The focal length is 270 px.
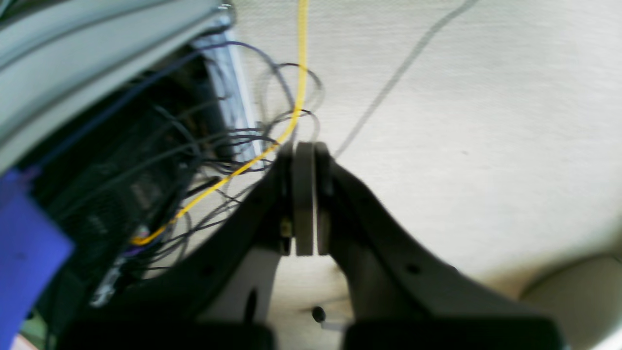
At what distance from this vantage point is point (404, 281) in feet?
0.180

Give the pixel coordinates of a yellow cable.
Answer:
[301,89]

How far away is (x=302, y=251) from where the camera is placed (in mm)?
97

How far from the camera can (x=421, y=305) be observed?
49mm
